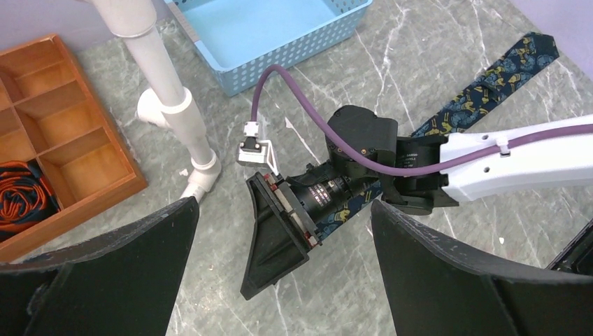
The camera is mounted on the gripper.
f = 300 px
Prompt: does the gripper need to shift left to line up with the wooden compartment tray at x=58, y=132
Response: Yes.

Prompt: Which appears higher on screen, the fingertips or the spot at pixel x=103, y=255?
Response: The fingertips.

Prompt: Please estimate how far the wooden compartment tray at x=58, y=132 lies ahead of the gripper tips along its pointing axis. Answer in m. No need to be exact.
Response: 0.23 meters.

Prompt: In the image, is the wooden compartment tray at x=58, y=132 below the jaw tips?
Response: No.

